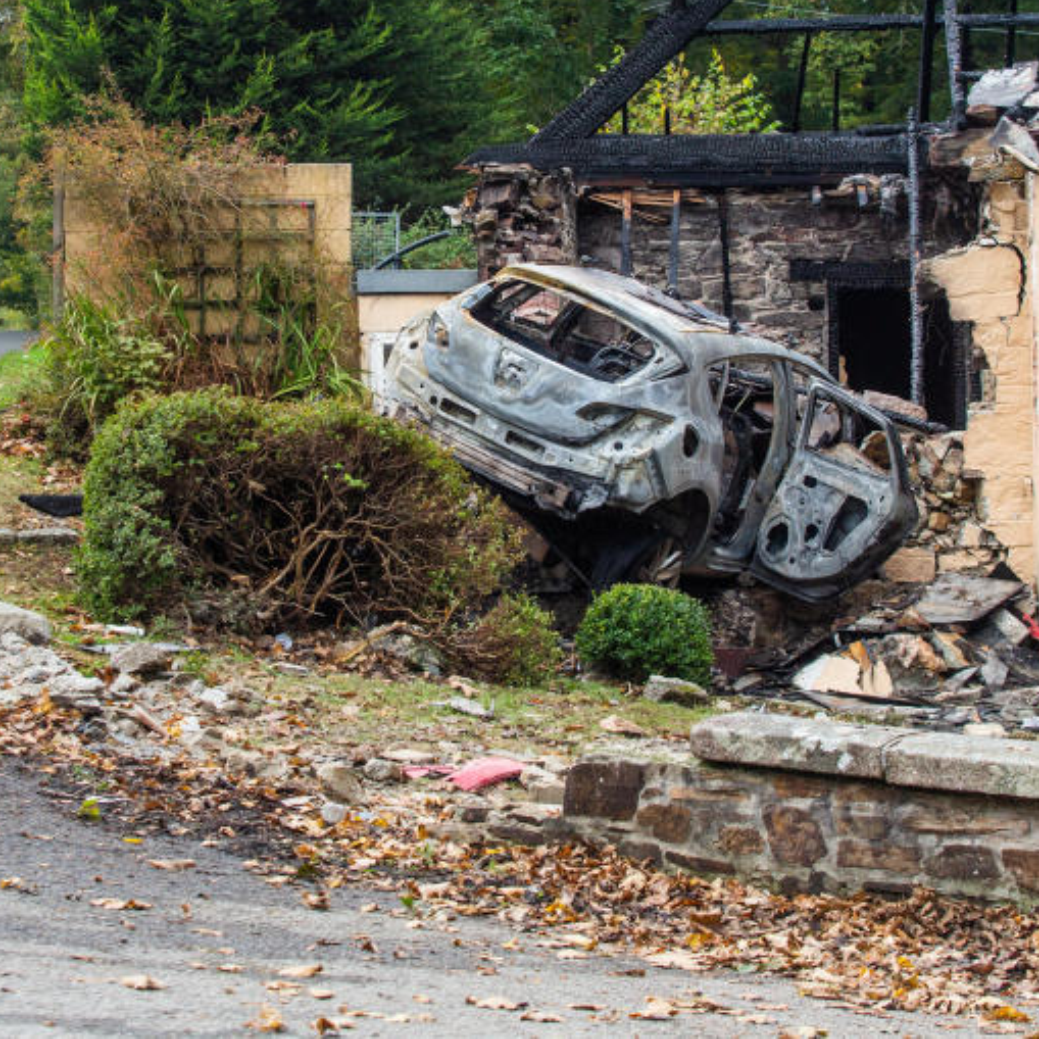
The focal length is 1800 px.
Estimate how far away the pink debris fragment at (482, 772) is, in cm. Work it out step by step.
Endpoints: (451, 784), (521, 762)
Actual span ≈ 29.6 cm
Apparent span = √((521 - 451)² + (784 - 762)²) = 73 px
Depth = focal length × actual span / apparent span = 1800 × 29.6 / 73 = 729.9 cm
